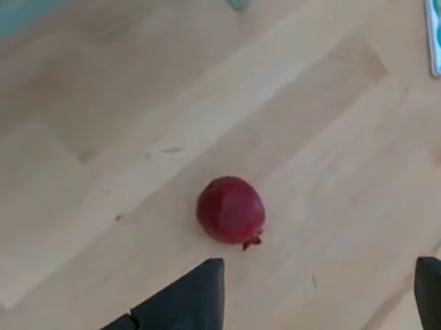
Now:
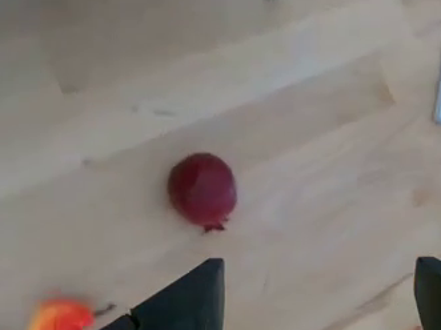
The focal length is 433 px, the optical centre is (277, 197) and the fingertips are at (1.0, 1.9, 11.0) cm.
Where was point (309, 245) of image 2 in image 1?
[344, 233]
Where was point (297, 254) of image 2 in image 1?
[335, 245]
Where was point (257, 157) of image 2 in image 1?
[272, 165]
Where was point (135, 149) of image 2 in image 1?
[158, 192]
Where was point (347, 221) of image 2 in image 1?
[373, 200]
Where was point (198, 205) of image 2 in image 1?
[230, 226]
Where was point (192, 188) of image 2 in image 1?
[220, 212]
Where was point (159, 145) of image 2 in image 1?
[179, 182]
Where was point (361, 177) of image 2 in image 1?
[376, 153]
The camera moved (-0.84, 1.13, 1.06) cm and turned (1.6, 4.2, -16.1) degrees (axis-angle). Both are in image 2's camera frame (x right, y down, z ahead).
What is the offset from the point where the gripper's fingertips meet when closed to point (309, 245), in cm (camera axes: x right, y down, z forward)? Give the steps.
Same point in image 1: (344, 233)
Lens distortion: small
Corrected for the turn = (344, 233) rotated by (-1.6, -4.2, 16.1) degrees = (298, 257)
Shift in y = 257 - 245 = 12 px
Pixels from centre = 257 - 197 = 60 px
Depth = (focal length × move down - pixels from centre × move ahead) / shift = (433 × 1.13 - 60 × 1.06) / 12 = (489.29 - 63.6) / 12 = 425.69 / 12 = 35.5 cm
Right of the camera = (x - centre x) × depth / focal length = (309 - 277) × 35.5 / 433 = 2.6 cm
Down from the camera = (y - centre y) × depth / focal length = (245 - 197) × 35.5 / 433 = 3.9 cm
From the fingertips = (right, down, depth) - fingertips = (2.6, 3.9, 35.5) - (1.0, 1.9, 11.0) = (1.6, 2.0, 24.5) cm
Between the fingers? no
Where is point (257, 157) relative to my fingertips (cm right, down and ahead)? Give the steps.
Same point in image 1: (272, 165)
Lens distortion: small
Corrected for the turn = (272, 165) rotated by (-1.6, -4.2, 16.1) degrees = (248, 172)
Shift in y = 172 - 157 = 15 px
Pixels from centre = 172 - 197 = -25 px
Depth = (focal length × move down - pixels from centre × move ahead) / shift = (433 × 1.13 - (-25) × 1.06) / 15 = (489.29 - (-26.5)) / 15 = 515.79 / 15 = 34.4 cm
Right of the camera = (x - centre x) × depth / focal length = (257 - 277) × 34.4 / 433 = -1.6 cm
Down from the camera = (y - centre y) × depth / focal length = (157 - 197) × 34.4 / 433 = -3.2 cm
From the fingertips = (right, down, depth) - fingertips = (-1.6, -3.2, 34.4) - (1.0, 1.9, 11.0) = (-2.6, -5.1, 23.4) cm
Between the fingers? no
